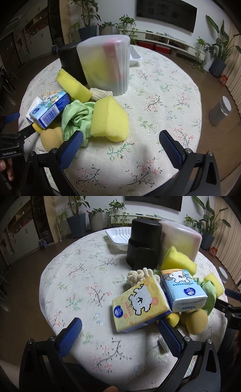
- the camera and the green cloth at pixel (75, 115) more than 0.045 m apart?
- Yes.
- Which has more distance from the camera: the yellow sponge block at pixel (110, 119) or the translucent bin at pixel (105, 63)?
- The translucent bin.
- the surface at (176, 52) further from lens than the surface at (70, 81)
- Yes.
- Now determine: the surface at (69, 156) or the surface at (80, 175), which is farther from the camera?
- The surface at (80, 175).
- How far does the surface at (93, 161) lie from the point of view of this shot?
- 0.126 m.
